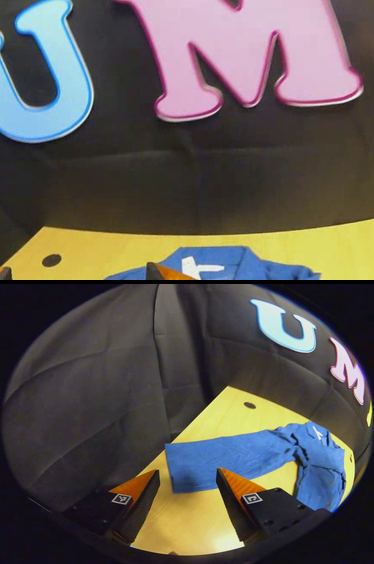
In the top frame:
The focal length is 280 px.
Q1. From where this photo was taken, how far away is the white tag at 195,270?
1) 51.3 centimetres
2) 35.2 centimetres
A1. 1) 51.3 centimetres

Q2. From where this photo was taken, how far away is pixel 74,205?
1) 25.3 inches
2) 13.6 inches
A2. 1) 25.3 inches

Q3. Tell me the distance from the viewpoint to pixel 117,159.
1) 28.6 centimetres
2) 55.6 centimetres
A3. 2) 55.6 centimetres

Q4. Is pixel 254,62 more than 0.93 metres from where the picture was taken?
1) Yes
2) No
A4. 2) No

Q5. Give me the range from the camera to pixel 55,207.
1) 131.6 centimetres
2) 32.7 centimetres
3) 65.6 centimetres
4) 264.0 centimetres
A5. 3) 65.6 centimetres

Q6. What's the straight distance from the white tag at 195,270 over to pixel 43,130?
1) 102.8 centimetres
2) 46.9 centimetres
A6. 2) 46.9 centimetres

